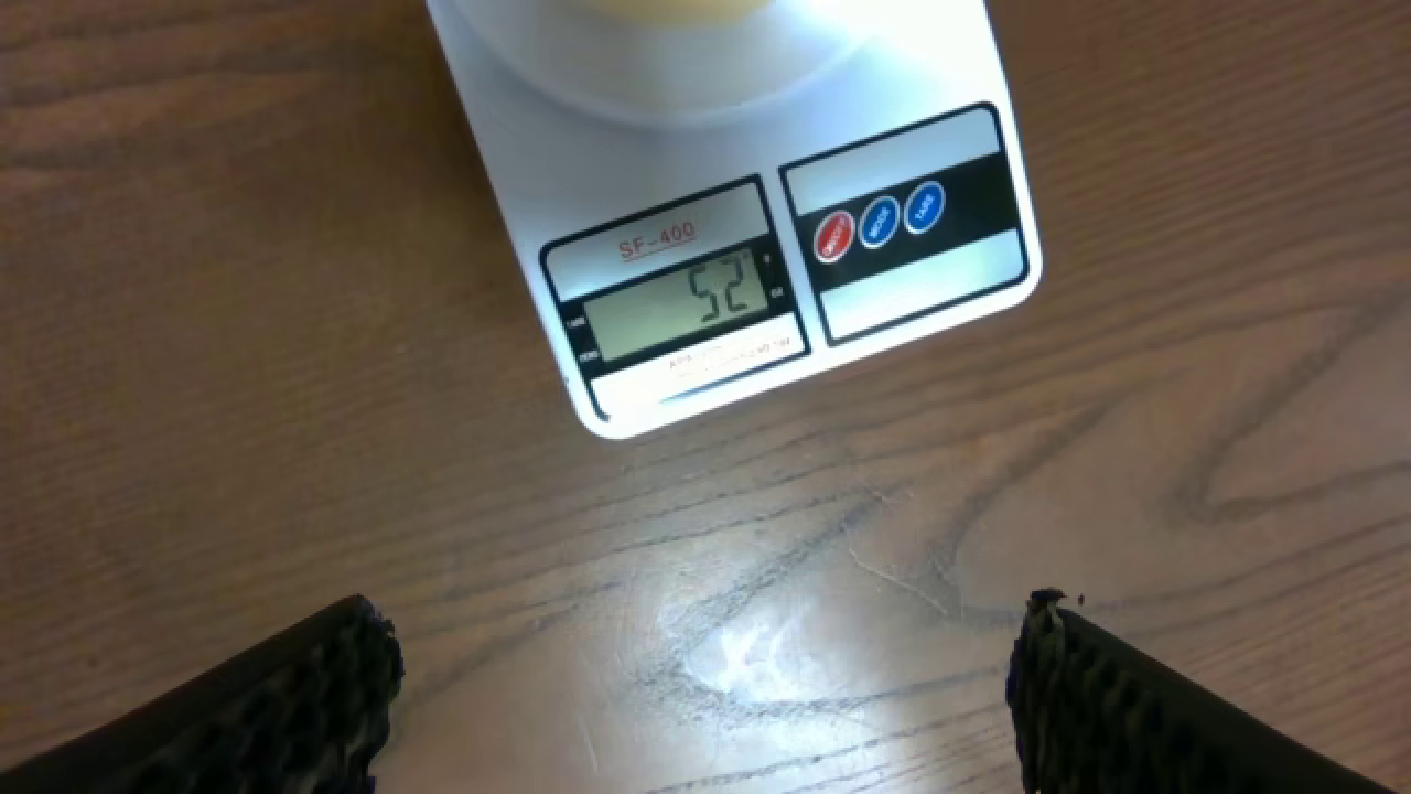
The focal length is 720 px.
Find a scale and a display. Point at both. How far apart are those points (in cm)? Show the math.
Scale: at (757, 168), depth ≈ 20.5 cm
Display: at (708, 294), depth ≈ 21.1 cm
Offset in the image plane ≈ 3.8 cm
Depth offset = 21.1 − 20.5 = 0.6 cm
Distance = √(offset in the image plane² + depth offset²) = √(3.8² + 0.6²) = 3.8 cm
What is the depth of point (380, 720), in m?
0.098
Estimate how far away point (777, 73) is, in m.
0.189
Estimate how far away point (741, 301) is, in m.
0.212
